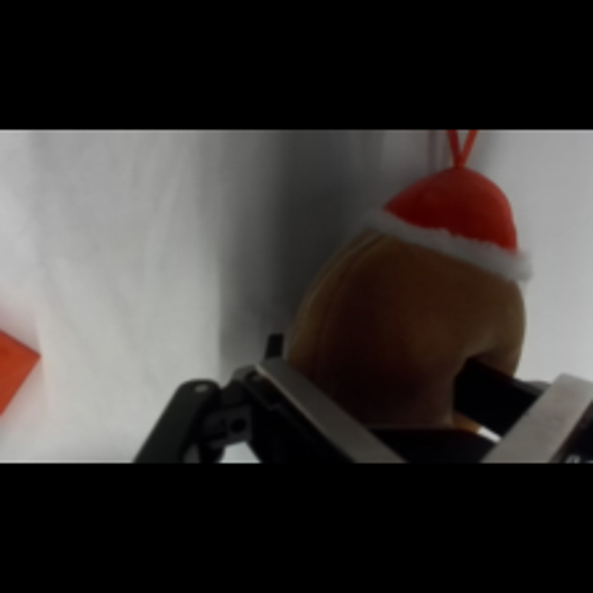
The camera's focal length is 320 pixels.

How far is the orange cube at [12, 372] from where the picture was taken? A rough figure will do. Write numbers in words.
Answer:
Sixteen centimetres
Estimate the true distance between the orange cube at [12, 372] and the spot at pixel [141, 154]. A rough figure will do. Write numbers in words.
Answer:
Thirteen centimetres
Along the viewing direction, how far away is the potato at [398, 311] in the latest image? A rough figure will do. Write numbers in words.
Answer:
Twelve centimetres
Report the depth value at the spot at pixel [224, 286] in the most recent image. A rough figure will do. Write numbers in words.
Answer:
Sixteen centimetres
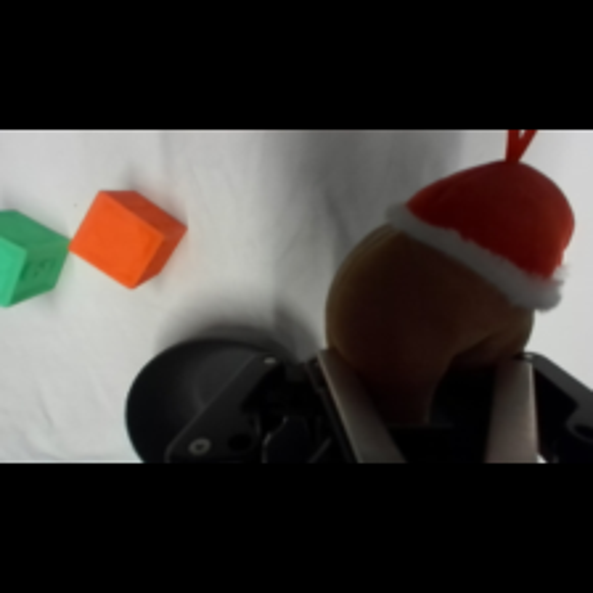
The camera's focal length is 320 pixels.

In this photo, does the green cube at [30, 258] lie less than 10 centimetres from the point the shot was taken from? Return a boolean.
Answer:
False
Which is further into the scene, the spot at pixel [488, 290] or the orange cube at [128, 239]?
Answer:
The orange cube at [128, 239]
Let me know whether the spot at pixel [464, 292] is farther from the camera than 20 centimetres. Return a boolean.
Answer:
False
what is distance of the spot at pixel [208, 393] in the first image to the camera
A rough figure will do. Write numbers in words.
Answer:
Ten centimetres
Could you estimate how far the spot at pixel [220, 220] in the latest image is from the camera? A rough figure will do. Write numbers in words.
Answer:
Twenty-eight centimetres
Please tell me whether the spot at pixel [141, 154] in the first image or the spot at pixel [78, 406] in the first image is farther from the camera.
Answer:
The spot at pixel [78, 406] in the first image
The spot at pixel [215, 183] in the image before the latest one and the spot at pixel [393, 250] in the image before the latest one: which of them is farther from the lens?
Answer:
The spot at pixel [215, 183] in the image before the latest one
